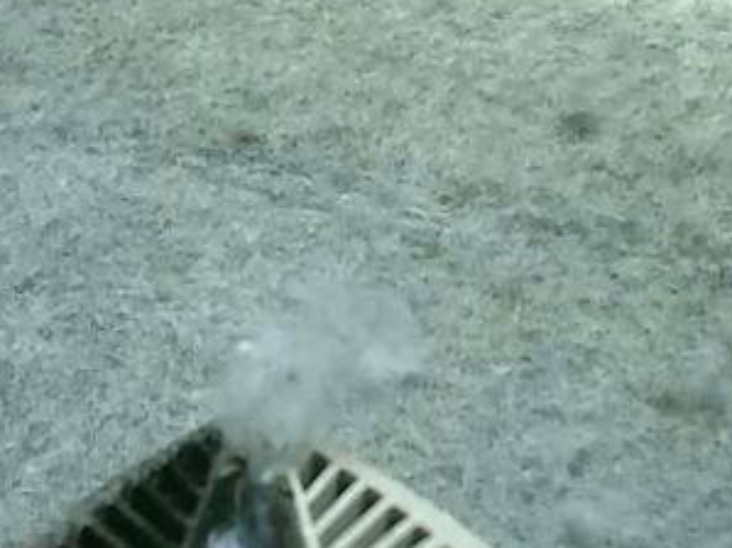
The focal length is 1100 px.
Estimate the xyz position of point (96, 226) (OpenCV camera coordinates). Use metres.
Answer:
(-0.056, -0.010, 0.228)

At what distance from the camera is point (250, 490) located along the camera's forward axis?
13.2 centimetres

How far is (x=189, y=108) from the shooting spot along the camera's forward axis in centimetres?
24.1

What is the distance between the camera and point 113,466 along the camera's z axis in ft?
0.652

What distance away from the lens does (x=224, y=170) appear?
0.231m

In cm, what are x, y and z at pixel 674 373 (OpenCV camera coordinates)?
(5.3, 1.7, 19.5)

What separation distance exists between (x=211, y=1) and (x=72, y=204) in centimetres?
6.2

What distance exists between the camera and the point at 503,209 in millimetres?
217

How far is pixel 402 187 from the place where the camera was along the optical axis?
0.223m

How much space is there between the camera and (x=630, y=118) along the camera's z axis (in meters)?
0.225

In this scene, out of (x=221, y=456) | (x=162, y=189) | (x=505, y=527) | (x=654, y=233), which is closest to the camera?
(x=221, y=456)

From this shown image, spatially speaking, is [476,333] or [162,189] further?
[162,189]

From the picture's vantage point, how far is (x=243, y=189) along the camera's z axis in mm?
228

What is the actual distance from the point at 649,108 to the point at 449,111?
0.040 meters

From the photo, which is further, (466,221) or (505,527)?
(466,221)

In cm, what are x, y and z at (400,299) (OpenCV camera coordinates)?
(0.6, 0.5, 20.9)

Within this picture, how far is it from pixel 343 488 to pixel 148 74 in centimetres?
14.9

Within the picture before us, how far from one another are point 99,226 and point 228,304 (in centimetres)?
3.6

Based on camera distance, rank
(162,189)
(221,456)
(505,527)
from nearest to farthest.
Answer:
(221,456) → (505,527) → (162,189)

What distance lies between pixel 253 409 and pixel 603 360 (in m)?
0.063

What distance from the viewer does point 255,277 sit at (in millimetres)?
216

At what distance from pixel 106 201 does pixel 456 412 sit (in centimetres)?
8.8

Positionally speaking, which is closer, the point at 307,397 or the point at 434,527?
the point at 434,527
